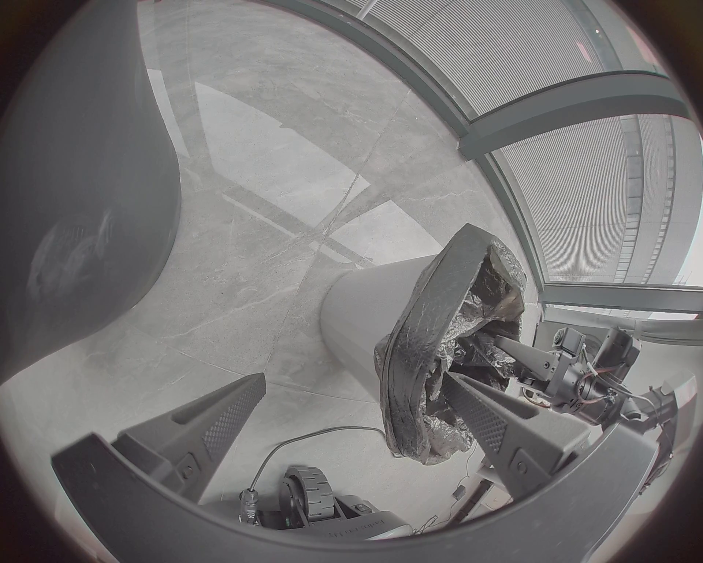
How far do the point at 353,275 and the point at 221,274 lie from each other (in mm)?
208

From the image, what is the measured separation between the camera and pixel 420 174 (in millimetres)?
445

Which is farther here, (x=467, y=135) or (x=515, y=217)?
(x=515, y=217)

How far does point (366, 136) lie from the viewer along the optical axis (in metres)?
0.362

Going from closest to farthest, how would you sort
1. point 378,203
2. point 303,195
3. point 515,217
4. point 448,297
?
1. point 448,297
2. point 303,195
3. point 378,203
4. point 515,217

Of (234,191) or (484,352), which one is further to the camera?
(234,191)

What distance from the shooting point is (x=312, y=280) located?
0.320m

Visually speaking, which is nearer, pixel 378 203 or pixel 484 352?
pixel 484 352

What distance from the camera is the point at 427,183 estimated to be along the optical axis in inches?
18.03

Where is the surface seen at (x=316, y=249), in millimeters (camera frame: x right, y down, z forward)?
(-60, -58, 321)

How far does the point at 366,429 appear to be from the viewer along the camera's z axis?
1.261 ft

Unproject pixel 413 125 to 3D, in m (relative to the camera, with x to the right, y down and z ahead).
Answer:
(0.182, -0.460, 0.440)

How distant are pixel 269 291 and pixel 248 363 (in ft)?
0.402

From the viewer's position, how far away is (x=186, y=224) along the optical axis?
0.219 m

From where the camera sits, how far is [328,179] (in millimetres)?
326

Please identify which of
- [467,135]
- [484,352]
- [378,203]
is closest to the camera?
[484,352]

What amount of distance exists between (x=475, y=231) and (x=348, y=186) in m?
0.286

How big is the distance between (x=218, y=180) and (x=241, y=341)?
0.838 ft

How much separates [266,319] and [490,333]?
1.076ft

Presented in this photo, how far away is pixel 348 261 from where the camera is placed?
1.151 ft

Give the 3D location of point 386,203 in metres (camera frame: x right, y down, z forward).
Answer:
(0.076, -0.171, 0.391)

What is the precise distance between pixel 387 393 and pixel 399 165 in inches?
18.67

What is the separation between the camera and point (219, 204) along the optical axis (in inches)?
9.49
